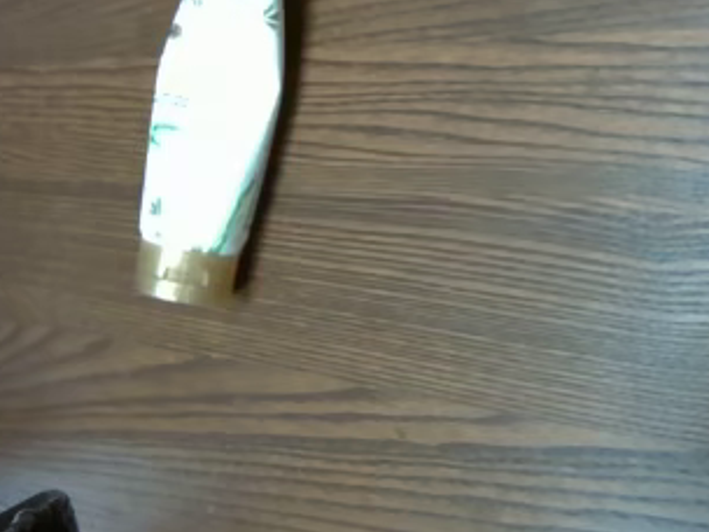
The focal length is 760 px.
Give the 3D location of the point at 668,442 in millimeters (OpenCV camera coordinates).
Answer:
(124, 70, 287)

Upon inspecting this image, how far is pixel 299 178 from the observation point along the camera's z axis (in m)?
0.387

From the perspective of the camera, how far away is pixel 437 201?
1.128 feet

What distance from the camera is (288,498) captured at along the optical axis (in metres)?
0.393

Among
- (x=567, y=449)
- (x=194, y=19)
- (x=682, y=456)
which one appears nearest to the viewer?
(x=682, y=456)

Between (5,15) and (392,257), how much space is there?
0.333 metres

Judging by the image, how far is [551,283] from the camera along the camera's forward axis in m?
0.314

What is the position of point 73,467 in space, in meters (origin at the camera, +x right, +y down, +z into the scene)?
(-0.169, 0.123, 0.484)

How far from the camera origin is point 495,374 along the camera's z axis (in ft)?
1.078

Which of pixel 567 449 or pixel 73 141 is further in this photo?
pixel 73 141

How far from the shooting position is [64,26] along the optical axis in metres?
0.486

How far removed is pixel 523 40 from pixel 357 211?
4.37 inches

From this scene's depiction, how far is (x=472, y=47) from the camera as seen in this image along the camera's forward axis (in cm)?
33.3

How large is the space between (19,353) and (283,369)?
21.3 centimetres

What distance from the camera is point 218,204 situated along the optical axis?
0.374 meters

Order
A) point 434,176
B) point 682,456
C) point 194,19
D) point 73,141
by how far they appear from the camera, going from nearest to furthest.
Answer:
point 682,456 < point 434,176 < point 194,19 < point 73,141

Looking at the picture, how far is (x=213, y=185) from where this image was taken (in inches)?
14.68

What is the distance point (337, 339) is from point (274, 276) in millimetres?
49

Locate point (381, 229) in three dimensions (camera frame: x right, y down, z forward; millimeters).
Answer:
(14, -17, 360)

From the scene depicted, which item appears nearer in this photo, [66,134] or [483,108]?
[483,108]

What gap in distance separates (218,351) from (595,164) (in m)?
0.225

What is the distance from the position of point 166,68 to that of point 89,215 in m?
0.131

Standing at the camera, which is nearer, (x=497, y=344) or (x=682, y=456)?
(x=682, y=456)
